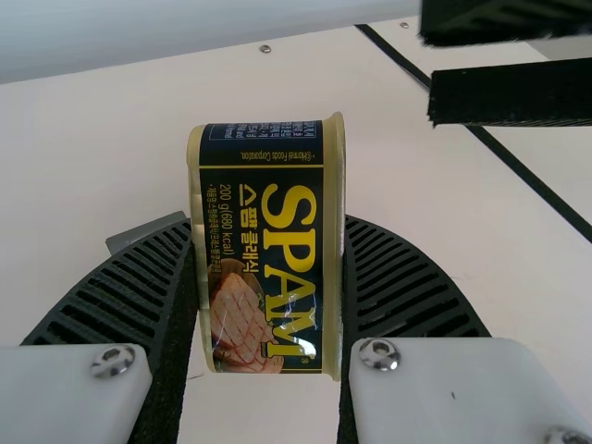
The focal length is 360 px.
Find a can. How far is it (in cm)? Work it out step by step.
Position in the image: (268, 251)
Edges: (265, 123), (265, 372)
Size in pixels = 372 - 123 = 249 px
True size ~ 8.1 cm
Depth = focal length * true size / size in pixels = 360 * 8.1 / 249 = 11.7 cm
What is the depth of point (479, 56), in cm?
54.5
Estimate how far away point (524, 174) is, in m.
0.41
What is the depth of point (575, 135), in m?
0.48
